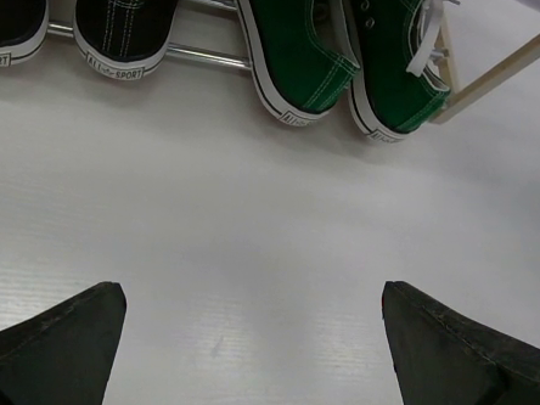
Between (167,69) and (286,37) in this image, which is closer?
(286,37)

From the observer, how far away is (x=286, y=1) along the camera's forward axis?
1.229 feet

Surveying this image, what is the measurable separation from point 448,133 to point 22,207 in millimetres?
411

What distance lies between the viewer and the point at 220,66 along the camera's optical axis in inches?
16.70

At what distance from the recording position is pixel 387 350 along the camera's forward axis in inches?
15.58

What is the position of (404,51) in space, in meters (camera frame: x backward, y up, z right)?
(-0.378, 0.117, 0.104)

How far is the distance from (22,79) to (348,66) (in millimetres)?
236

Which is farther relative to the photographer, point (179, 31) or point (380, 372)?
point (179, 31)

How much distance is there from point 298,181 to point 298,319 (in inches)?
4.67

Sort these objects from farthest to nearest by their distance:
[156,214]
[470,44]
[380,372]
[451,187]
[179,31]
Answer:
[470,44]
[451,187]
[179,31]
[380,372]
[156,214]

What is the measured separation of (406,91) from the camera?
0.38m

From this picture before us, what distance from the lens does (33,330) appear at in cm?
10.1

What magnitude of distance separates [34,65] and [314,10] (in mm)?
214

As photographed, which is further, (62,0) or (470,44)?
(470,44)

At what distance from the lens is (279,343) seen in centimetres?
36.1

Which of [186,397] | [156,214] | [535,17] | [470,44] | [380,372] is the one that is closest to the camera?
[186,397]

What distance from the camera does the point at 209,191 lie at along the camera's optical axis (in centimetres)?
38.1

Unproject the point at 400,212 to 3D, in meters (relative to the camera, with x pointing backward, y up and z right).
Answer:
(-0.450, -0.010, 0.124)

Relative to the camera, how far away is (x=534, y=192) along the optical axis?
536 mm

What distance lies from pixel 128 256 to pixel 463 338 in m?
0.28

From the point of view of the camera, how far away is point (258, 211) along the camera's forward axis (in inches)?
15.44

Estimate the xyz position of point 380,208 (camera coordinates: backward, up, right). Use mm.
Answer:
(-442, -6, 102)

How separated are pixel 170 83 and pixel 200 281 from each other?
16.6 cm
